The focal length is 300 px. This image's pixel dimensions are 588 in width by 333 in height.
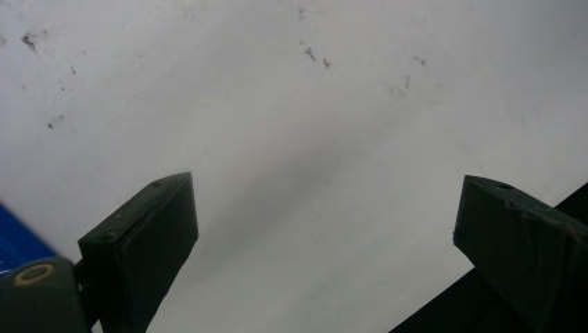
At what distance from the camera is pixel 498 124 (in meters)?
0.173

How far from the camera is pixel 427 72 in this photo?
0.547 feet

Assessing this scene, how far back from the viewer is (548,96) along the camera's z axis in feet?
0.565

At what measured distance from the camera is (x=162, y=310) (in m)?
0.182

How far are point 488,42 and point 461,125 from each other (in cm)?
4.7

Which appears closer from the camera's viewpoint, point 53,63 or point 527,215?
point 527,215

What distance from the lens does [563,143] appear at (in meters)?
0.177

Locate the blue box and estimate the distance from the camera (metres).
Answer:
(14, 243), 0.156 metres

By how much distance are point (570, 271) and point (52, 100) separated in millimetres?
216

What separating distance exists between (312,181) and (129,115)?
106mm

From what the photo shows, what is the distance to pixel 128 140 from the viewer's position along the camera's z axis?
0.164m

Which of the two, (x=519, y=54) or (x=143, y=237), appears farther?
(x=519, y=54)

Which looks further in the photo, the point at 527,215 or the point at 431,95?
the point at 431,95

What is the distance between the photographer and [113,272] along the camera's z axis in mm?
60

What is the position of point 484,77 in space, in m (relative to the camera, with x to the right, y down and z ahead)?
(0.107, -0.051, 0.169)

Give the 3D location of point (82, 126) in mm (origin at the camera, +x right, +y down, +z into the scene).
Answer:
(-115, -22, 162)

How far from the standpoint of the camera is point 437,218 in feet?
0.594

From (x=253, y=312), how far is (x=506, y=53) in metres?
0.212
